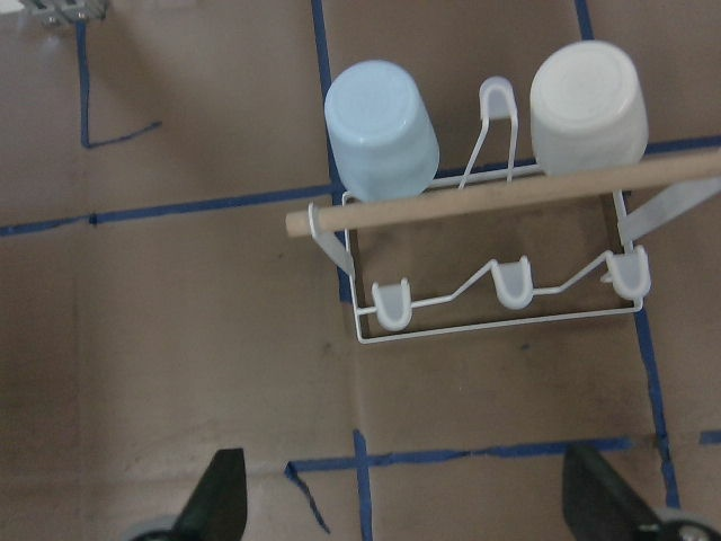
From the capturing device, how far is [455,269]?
1.468 ft

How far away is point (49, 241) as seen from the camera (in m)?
0.499

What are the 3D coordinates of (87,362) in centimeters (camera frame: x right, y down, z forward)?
(-25.2, 8.4, 47.8)

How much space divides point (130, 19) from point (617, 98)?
0.462m

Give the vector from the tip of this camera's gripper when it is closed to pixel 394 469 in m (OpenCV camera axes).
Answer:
(0.015, 0.107, 0.273)

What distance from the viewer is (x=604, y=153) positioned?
1.026 feet

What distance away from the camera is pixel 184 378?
46.5 centimetres

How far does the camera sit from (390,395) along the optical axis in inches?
17.36

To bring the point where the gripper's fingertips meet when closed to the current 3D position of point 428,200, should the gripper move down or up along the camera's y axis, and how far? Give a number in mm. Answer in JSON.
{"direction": "up", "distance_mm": 95}

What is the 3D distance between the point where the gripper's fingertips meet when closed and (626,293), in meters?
0.180

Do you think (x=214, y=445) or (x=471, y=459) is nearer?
(x=471, y=459)

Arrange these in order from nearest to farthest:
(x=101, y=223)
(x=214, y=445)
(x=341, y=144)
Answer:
(x=341, y=144), (x=214, y=445), (x=101, y=223)

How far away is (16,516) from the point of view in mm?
468

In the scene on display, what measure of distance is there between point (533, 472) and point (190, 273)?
1.111ft

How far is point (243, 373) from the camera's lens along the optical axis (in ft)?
1.506

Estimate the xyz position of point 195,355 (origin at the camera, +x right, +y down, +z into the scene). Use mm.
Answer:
(-149, 76, 467)

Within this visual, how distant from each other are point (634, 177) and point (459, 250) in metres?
0.194

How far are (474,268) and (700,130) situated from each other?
0.221 meters

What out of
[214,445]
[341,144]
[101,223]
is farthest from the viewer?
[101,223]

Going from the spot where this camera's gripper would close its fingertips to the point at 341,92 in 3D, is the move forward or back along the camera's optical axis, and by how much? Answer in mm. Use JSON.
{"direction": "forward", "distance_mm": 151}

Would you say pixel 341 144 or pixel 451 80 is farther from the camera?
pixel 451 80

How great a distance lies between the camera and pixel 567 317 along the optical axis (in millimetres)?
429

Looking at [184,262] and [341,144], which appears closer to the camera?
[341,144]

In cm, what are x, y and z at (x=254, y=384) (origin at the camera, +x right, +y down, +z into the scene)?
(-9.5, 10.0, 45.7)

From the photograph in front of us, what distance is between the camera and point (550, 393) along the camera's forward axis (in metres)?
0.425

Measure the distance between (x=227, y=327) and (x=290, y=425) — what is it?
4.03 inches

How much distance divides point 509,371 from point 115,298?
14.08 inches
